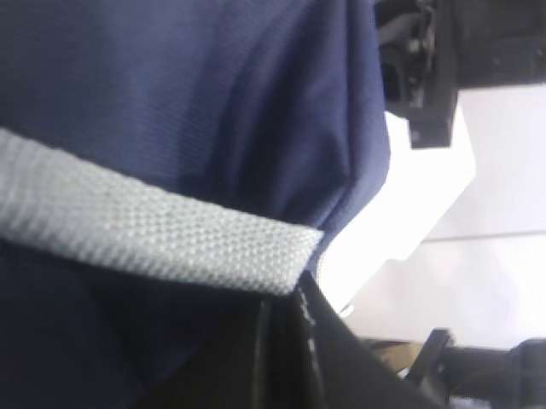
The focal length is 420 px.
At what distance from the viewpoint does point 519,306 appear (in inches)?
40.22

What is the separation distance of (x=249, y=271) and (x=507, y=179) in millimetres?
1005

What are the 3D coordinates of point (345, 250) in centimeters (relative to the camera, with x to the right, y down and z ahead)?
(8.2, 6.9, 47.6)

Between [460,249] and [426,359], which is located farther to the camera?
[460,249]

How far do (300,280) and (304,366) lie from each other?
0.033m

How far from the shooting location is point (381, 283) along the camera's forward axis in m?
1.224

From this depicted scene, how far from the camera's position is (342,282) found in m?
0.465

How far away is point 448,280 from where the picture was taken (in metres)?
1.102

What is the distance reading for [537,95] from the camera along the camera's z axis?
0.869 meters

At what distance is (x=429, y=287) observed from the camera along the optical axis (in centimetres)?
114.1

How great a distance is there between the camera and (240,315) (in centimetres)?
9.0

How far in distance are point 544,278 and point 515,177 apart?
248 mm

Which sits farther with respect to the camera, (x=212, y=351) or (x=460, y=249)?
(x=460, y=249)

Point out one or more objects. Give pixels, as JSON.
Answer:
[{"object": "grey handle", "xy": [154, 231]}]

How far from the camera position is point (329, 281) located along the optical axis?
446 mm

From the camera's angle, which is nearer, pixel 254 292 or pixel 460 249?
pixel 254 292

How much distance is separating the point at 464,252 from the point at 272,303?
1077 millimetres

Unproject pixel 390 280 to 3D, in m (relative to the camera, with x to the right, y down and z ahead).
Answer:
(0.336, 0.258, 1.206)
